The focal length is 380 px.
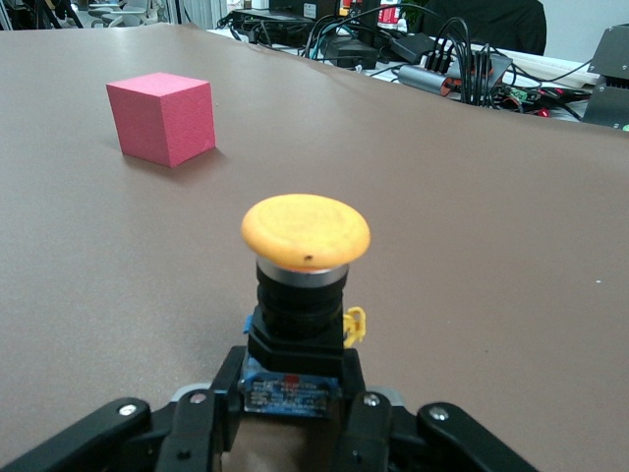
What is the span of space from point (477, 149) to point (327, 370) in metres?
0.34

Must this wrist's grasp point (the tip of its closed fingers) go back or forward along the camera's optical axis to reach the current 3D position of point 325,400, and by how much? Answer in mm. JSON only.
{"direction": "back", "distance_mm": 30}

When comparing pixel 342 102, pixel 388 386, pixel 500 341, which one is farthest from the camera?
pixel 342 102

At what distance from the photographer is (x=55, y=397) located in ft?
0.49

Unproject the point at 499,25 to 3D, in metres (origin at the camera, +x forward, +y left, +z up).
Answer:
(1.528, -0.737, 0.871)

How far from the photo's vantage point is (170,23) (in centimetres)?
106.7

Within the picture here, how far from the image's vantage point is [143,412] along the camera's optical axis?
0.357 ft

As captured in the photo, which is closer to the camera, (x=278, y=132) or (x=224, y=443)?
(x=224, y=443)

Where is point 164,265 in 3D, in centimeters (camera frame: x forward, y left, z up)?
(21.8, 8.8, -1.5)

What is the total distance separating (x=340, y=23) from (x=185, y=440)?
0.81 metres

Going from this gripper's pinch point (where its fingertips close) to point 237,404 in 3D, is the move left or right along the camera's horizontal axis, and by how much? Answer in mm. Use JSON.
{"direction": "left", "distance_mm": 19}

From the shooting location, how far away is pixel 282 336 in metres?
0.12

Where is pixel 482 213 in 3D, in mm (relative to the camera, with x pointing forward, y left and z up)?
(288, -125, 20)

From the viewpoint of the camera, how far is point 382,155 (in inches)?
14.50

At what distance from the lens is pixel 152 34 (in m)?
0.90

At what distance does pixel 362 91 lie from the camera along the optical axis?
570 millimetres

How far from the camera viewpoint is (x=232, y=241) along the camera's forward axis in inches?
9.45

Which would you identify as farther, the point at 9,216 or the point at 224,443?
the point at 9,216

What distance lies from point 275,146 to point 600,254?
0.28 meters

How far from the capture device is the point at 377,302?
203mm

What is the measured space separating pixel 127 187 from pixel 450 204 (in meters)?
0.25

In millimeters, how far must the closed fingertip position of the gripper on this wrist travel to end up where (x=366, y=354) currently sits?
35

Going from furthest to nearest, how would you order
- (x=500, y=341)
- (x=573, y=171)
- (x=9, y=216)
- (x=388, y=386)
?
(x=573, y=171), (x=9, y=216), (x=500, y=341), (x=388, y=386)

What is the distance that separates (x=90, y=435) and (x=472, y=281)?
0.20 metres

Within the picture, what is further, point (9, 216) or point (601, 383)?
point (9, 216)

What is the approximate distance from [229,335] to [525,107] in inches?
22.04

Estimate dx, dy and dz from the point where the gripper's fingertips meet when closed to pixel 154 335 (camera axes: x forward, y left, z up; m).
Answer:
(0.012, 0.065, 0.018)
